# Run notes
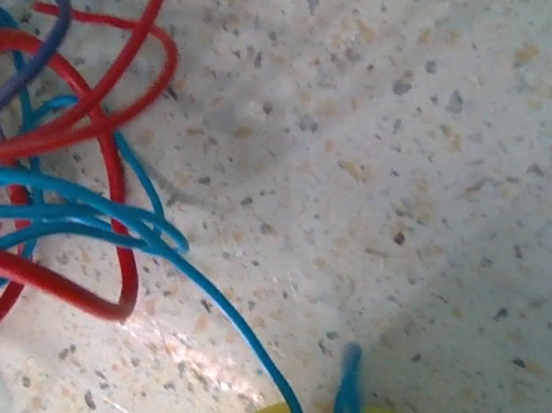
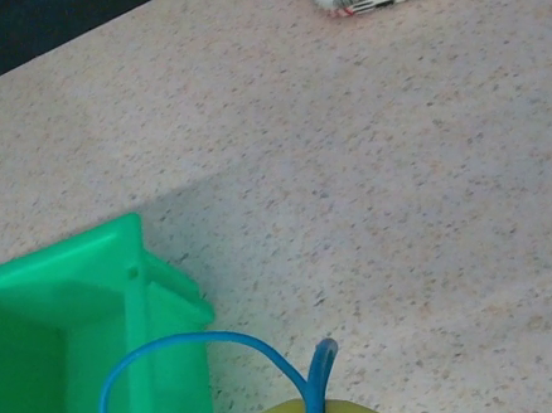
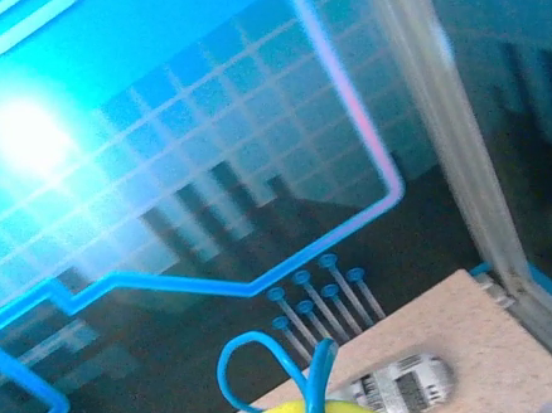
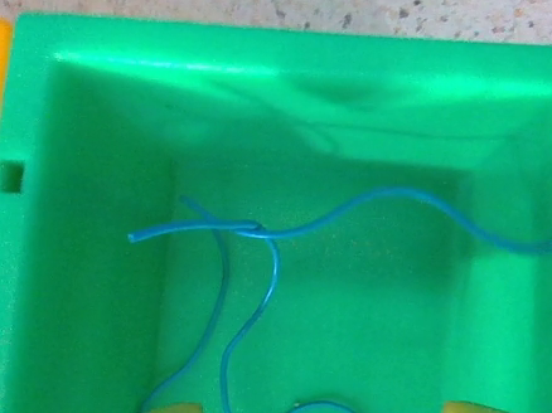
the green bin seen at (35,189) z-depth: 0.10 m
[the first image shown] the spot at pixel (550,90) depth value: 0.08 m
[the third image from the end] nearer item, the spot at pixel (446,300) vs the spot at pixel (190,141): The spot at pixel (446,300)
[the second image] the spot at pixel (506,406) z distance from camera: 0.22 m
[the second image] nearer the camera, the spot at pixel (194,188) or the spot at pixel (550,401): The spot at pixel (550,401)
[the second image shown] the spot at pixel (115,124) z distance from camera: 0.42 m
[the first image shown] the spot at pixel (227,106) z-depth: 0.10 m
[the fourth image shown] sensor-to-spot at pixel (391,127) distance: 0.12 m
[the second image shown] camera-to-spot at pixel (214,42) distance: 0.43 m
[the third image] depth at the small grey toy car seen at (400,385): 0.49 m
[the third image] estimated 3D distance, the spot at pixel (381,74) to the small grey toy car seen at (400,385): 0.32 m
